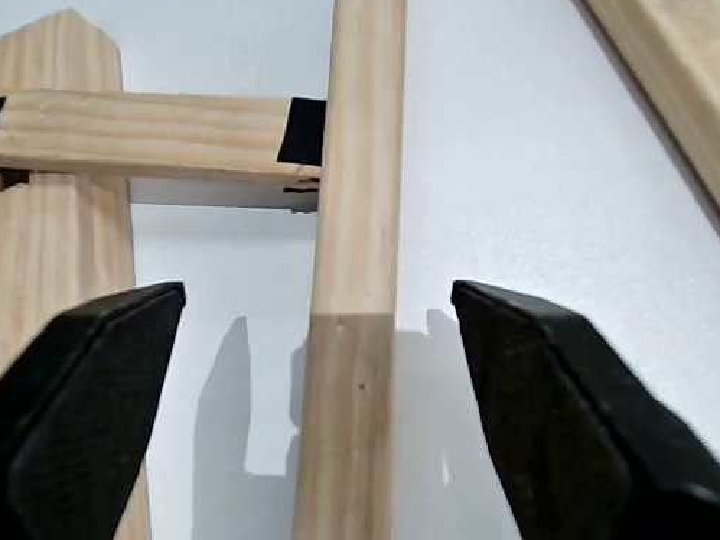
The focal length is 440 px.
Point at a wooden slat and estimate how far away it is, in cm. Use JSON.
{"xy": [344, 467], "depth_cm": 9.7}
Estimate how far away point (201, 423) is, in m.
0.138
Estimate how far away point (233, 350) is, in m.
0.141
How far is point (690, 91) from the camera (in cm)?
11.3
